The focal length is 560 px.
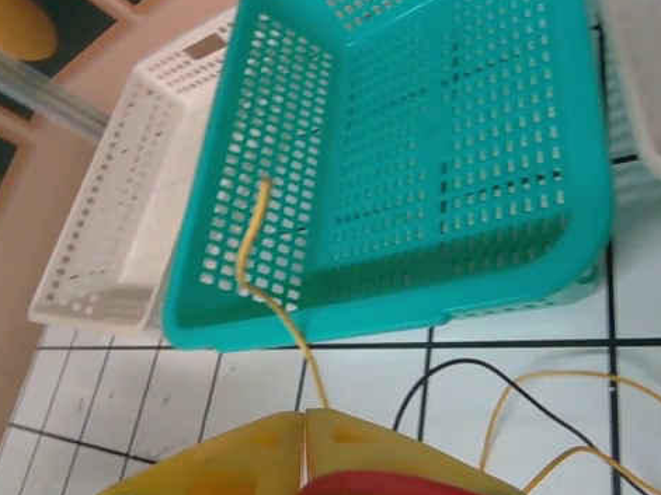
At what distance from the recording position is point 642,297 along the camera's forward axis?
0.27m

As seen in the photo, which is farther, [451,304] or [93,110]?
[93,110]

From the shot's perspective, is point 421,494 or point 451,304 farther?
point 451,304

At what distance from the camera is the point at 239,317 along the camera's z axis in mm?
362

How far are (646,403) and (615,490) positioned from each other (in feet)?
0.13

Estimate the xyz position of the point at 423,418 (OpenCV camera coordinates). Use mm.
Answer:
(52, 97, 320)

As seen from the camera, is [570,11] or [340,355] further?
[340,355]

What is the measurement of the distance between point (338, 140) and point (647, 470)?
31.4 cm

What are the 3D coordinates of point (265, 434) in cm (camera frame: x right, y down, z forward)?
(-1.0, 2.7, 8.1)

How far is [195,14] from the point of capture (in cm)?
66.8

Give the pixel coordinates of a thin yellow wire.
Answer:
[240,268]

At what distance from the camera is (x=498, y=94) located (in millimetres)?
373

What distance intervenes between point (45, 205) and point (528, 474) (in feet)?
2.62

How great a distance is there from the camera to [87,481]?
0.52 m

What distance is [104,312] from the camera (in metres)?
0.62

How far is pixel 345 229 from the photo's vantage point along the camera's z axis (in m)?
0.42

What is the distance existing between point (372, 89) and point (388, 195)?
0.374ft

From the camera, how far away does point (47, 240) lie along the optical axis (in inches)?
32.57
